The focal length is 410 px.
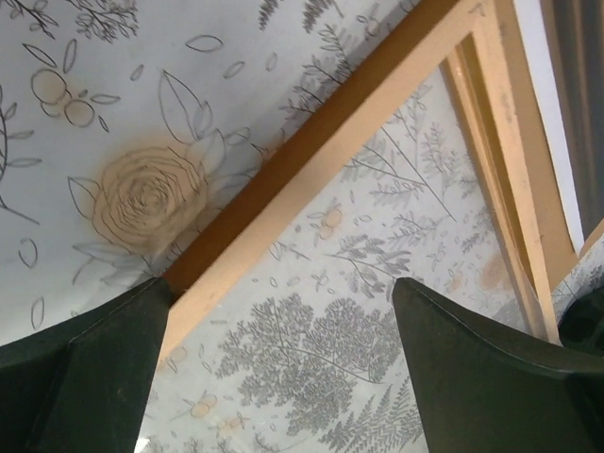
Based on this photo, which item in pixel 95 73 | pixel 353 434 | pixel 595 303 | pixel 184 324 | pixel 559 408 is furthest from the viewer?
pixel 595 303

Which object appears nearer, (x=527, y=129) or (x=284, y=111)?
(x=284, y=111)

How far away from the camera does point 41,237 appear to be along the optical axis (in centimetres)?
13.0

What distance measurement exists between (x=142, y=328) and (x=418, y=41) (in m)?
0.145

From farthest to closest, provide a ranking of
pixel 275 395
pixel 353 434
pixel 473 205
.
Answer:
pixel 353 434 > pixel 473 205 > pixel 275 395

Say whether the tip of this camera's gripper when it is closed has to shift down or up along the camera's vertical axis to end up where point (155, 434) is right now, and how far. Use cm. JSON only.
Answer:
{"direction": "down", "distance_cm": 8.3}

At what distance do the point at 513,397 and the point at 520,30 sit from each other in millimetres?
203

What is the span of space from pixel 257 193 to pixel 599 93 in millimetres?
268

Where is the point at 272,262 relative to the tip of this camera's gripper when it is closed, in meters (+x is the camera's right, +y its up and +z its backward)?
(-0.007, 0.003, -0.041)

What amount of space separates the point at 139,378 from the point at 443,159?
18.7 centimetres

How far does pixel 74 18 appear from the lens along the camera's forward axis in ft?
0.363

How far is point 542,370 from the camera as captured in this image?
65 millimetres

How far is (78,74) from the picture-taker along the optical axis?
0.117 meters

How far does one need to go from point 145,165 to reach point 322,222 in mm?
88

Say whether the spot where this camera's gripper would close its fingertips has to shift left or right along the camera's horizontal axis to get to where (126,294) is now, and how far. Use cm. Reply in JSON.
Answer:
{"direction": "left", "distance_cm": 4.5}

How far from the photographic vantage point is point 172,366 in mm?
183

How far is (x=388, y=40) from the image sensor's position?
0.551 feet

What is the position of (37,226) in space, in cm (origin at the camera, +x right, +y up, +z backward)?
(-8.6, 0.0, -12.8)

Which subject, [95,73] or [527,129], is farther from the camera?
[527,129]

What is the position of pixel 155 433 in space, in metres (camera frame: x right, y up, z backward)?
(-0.072, -0.102, -0.196)

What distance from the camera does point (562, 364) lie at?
0.223ft

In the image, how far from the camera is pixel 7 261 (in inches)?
5.00

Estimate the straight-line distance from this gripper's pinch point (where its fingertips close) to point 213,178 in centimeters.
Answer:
4.8

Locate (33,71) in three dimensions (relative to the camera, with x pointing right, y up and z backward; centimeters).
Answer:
(-7.5, 4.3, -11.1)

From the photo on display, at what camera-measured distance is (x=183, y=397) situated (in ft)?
0.643

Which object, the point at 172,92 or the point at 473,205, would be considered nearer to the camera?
the point at 172,92

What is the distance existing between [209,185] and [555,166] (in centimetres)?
25.8
